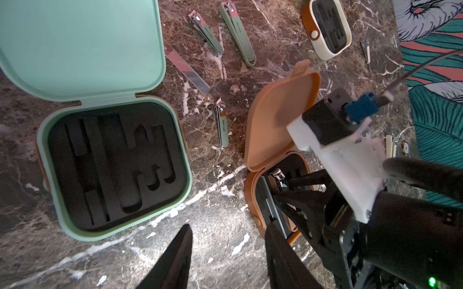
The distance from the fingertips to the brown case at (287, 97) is 0.134 m.
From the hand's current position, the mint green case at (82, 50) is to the left.
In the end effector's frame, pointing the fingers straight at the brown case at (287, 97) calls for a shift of 0.063 m to the right and 0.049 m up.
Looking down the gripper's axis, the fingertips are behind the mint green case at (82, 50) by 0.079 m.
